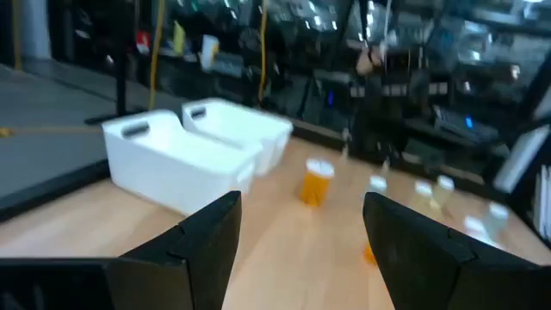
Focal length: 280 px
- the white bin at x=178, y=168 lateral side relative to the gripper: Left
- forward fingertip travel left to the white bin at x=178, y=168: 222 mm
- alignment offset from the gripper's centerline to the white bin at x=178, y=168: Left 134 mm; down 75 mm
